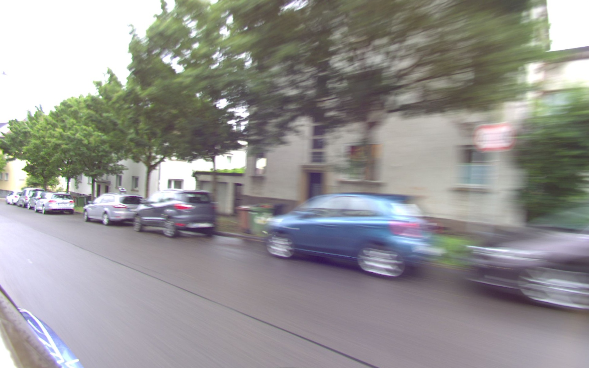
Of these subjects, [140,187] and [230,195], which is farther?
[140,187]

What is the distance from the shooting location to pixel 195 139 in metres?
12.8

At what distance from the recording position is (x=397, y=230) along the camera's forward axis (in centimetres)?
521

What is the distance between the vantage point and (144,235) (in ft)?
35.8

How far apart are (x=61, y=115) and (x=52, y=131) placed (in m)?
1.36

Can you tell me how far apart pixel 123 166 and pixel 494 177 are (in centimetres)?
2608

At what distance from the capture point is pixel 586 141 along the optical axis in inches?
332

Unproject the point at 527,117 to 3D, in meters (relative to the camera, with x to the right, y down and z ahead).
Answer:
(7.23, -1.93, 9.31)

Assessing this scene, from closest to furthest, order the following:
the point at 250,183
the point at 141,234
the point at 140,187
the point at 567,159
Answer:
the point at 567,159
the point at 141,234
the point at 250,183
the point at 140,187

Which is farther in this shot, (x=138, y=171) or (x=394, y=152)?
(x=138, y=171)

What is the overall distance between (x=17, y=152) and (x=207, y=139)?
33.7m

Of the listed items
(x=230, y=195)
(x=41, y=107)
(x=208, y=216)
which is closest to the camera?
(x=208, y=216)

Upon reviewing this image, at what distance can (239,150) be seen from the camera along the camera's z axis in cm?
1318

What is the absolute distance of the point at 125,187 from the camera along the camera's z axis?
28546 millimetres

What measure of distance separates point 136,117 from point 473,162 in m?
15.3

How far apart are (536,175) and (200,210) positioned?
35.5ft

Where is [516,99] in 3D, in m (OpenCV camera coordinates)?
(5.13, -1.84, 6.93)

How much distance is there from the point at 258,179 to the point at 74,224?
9.07 m

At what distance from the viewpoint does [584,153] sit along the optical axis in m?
7.88

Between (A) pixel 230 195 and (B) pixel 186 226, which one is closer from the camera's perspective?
(B) pixel 186 226

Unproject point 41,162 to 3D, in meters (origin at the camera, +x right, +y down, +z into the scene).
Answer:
(-24.59, -1.95, 30.30)

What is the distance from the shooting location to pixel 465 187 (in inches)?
401

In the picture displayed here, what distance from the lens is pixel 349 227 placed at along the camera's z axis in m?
5.74
